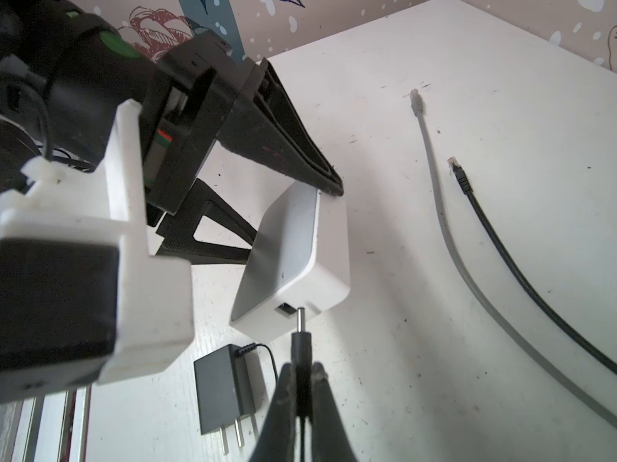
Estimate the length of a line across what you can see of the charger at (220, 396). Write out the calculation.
Real span: about 4.1 cm
Opposite edges: (197, 399), (252, 393)
Span in the image = sqrt((252 - 197)^2 + (399 - 393)^2) = 55 px
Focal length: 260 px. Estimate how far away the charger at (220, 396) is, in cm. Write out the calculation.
Depth = focal length * real span / span in the image = 260 * 4.1 / 55 = 19.4 cm
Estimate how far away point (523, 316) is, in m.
0.217
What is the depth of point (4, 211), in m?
0.064
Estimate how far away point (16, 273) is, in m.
0.058
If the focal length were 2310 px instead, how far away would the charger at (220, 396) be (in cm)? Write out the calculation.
Depth = focal length * real span / span in the image = 2310 * 4.1 / 55 = 172.2 cm
